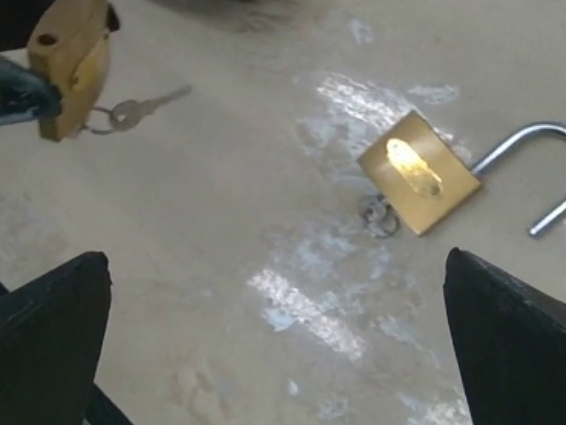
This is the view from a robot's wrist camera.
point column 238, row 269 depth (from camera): 447 mm.
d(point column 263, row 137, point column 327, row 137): 52 mm.
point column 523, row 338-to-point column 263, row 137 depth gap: 350 mm.
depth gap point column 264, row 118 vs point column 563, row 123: 98 mm.
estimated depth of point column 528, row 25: 371 mm.
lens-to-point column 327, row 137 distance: 426 mm.
